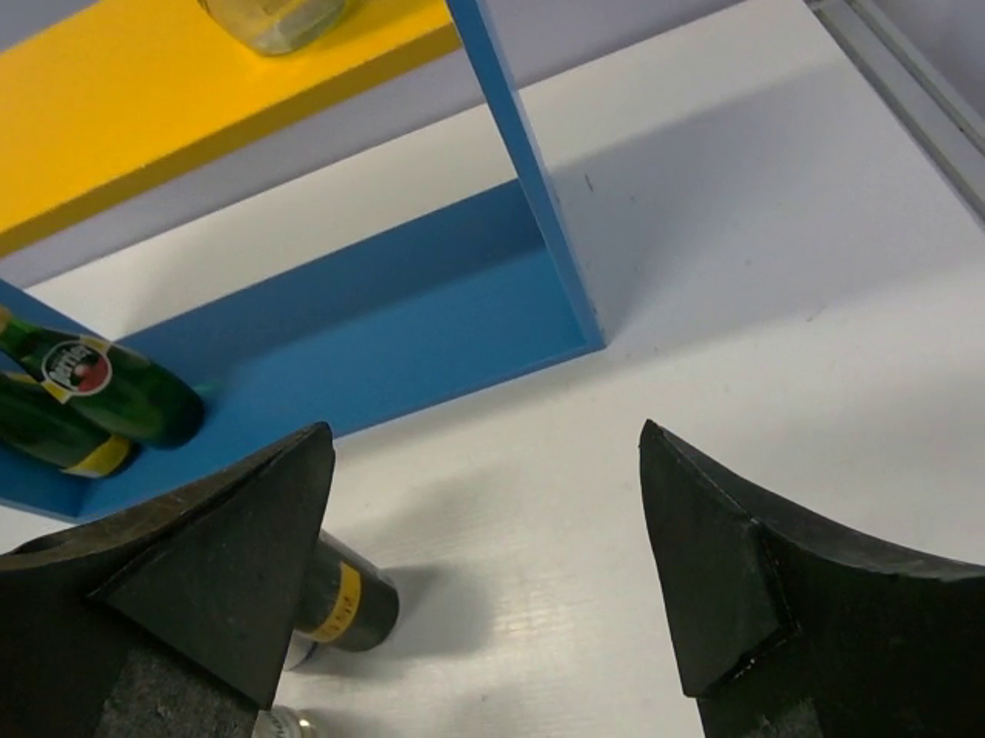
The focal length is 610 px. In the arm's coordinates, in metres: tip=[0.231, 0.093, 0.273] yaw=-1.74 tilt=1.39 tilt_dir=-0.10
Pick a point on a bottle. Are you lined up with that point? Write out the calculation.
Bottle: pixel (108, 383)
Going straight down, the gripper lands at: (646, 595)
Offset right in the picture ≈ -0.380 m
Offset up in the picture ≈ 0.153 m
Picture right, in the arm's axes = (cos(yaw), sin(yaw)) = (cos(-1.74), sin(-1.74)) = (-0.168, -0.986)
Picture up, in the arm's axes = (-sin(yaw), cos(yaw)) = (0.986, -0.168)
Move = offset right × picture right + offset up × picture up = -0.380 × (-0.168, -0.986) + 0.153 × (0.986, -0.168) = (0.215, 0.349) m
Goal = tip + move = (0.231, 0.093) + (0.215, 0.349) = (0.446, 0.442) m
Distance to move = √(0.215² + 0.349²) = 0.410 m
Lined up (within 0.02 m)? 0.410 ≥ 0.02, so no
